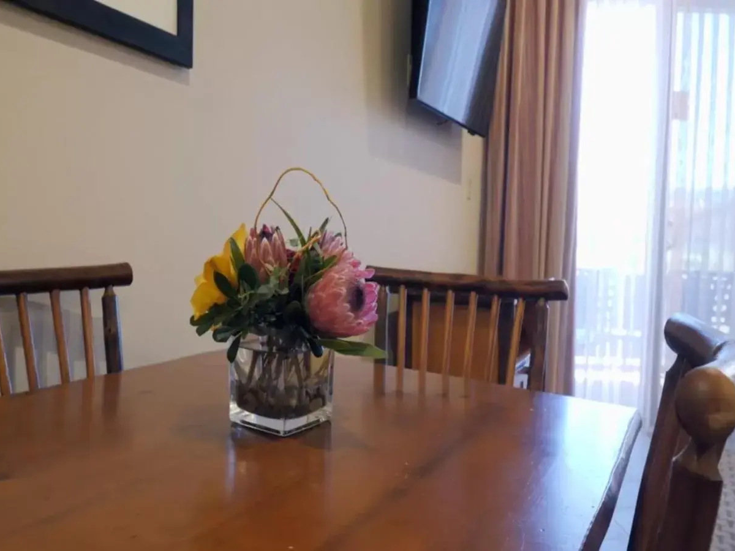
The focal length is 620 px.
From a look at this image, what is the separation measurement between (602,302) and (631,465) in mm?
874

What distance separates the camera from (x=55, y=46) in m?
1.09

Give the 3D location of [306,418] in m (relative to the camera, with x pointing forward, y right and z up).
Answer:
(0.78, -0.08, -0.18)

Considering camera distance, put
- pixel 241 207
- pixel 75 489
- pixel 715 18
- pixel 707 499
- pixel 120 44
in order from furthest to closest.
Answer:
pixel 715 18
pixel 241 207
pixel 120 44
pixel 75 489
pixel 707 499

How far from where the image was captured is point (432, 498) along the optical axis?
59 cm

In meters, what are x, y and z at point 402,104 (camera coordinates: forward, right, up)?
(2.35, 0.13, 0.64)

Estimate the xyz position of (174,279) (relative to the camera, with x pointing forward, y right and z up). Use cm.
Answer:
(137, -42, -1)

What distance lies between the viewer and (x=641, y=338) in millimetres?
3317

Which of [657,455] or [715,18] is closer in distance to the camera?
[657,455]

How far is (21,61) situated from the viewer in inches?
40.8

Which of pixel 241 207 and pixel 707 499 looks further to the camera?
pixel 241 207

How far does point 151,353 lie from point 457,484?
90 cm

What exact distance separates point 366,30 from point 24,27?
1.26m

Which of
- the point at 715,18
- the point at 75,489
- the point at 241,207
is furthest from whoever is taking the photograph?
the point at 715,18

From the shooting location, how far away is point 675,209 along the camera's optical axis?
325cm

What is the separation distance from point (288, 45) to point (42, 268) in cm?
95

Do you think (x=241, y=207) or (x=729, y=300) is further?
(x=729, y=300)

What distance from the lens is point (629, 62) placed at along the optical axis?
3247mm

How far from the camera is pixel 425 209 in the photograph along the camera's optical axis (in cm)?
262

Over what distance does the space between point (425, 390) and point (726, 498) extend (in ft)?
6.77

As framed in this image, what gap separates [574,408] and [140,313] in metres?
0.87

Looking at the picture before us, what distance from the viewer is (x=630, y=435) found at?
2.70ft

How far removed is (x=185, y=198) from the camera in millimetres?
1382
